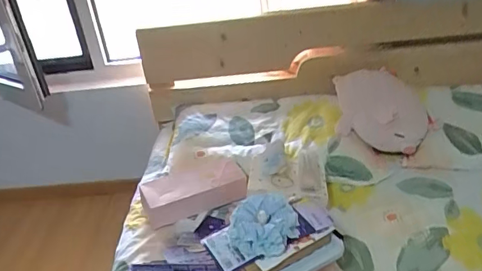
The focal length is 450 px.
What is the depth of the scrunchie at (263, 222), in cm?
89.5
